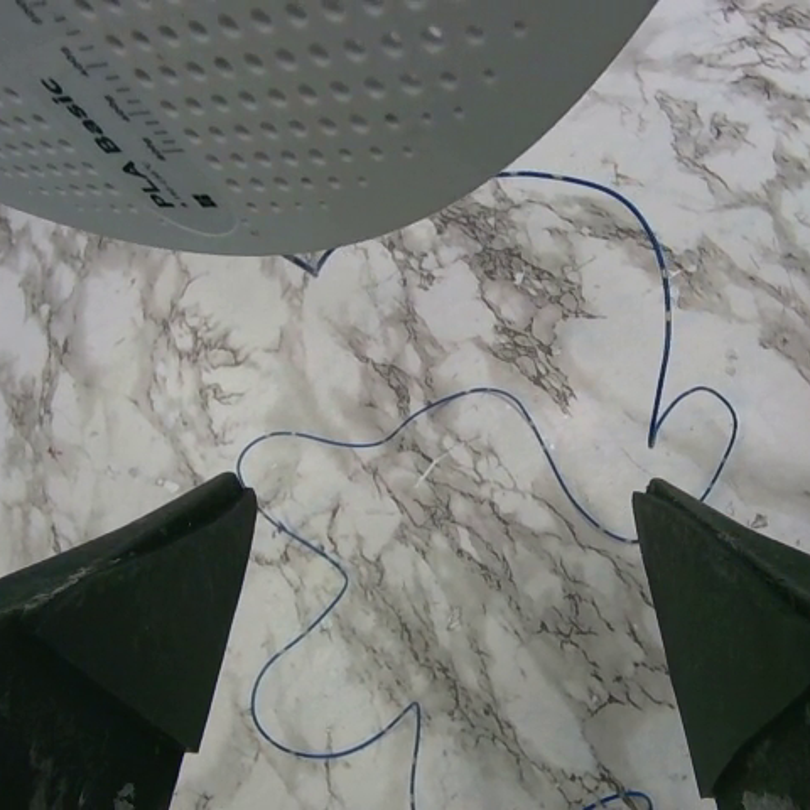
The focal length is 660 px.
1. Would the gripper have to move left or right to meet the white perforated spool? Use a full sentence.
In this image, the white perforated spool sits on the gripper's left.
